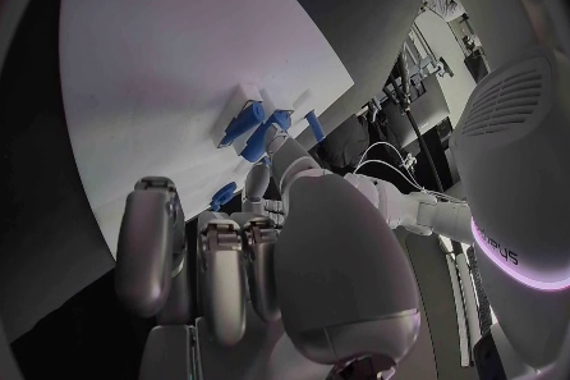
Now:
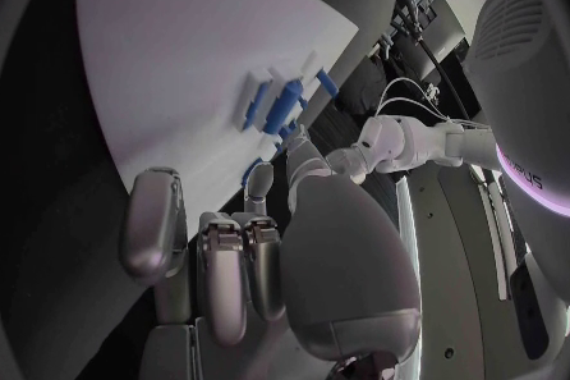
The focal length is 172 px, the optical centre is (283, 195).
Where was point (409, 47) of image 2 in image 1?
[395, 115]
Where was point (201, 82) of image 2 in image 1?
[184, 74]
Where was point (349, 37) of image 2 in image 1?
[344, 89]
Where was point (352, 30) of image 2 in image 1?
[347, 82]
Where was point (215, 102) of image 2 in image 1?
[195, 105]
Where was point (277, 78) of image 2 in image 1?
[267, 102]
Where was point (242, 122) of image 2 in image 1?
[220, 137]
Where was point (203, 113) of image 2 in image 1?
[180, 111]
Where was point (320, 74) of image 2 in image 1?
[310, 116]
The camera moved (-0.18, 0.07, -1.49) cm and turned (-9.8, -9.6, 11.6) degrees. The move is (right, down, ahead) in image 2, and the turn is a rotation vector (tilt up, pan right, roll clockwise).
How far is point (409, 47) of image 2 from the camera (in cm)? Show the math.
Same point in image 1: (395, 115)
Lens distortion: too large to triangulate
Depth by eye ≈ 109.4 cm
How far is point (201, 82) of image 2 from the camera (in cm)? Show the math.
Same point in image 1: (184, 74)
Lens distortion: too large to triangulate
Depth by eye ≈ 9.2 cm
